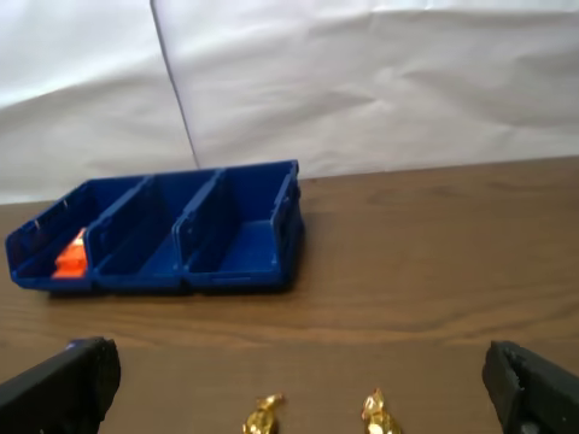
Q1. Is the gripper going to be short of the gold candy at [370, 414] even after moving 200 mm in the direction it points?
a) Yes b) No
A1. b)

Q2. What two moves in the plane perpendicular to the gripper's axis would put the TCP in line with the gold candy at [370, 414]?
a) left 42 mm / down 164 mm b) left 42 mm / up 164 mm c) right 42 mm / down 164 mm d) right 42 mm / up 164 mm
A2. c)

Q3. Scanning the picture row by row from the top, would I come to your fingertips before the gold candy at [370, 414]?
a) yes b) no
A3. a)

